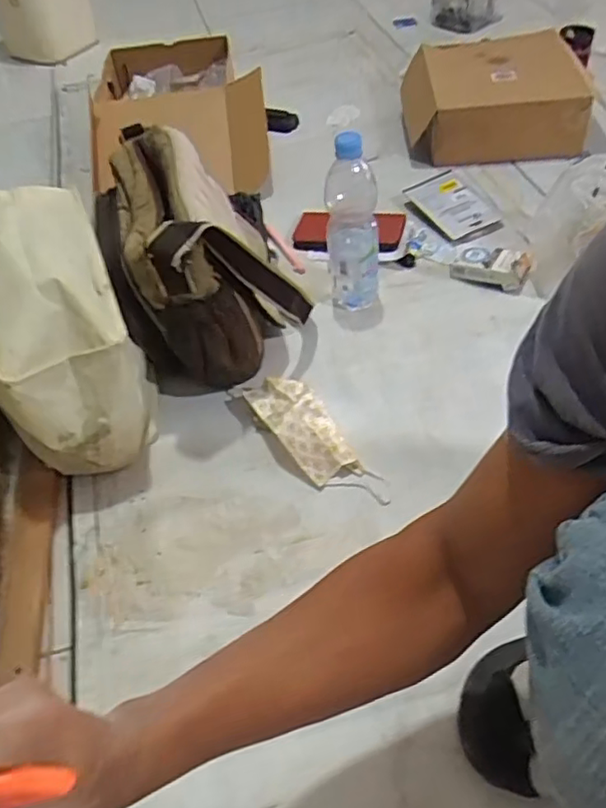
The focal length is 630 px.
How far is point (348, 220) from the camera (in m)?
0.796
